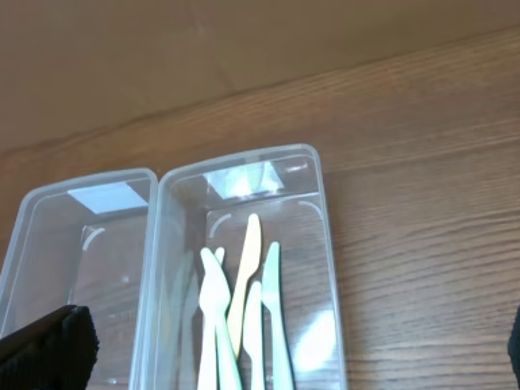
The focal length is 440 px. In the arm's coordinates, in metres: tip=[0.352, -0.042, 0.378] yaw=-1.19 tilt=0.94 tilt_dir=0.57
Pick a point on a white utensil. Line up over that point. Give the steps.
White utensil: at (281, 369)
Spot straight below the gripper: (394, 381)
Error right in the image ≈ -0.113 m
Error up in the image ≈ 0.011 m
Image right, in the arm's axes = (cos(yaw), sin(yaw)) = (cos(-1.19), sin(-1.19)) = (0.372, -0.928)
Image up, in the arm's axes = (-sin(yaw), cos(yaw)) = (0.928, 0.372)
Move = error right × image right + error up × image up = -0.113 × (0.372, -0.928) + 0.011 × (0.928, 0.372) = (-0.032, 0.109) m
Goal = tip + move = (0.352, -0.042) + (-0.032, 0.109) = (0.320, 0.067) m
Length of the move = √((-0.032)² + 0.109²) = 0.114 m
Lined up before the move (within 0.02 m)? 0.114 ≥ 0.02, so no
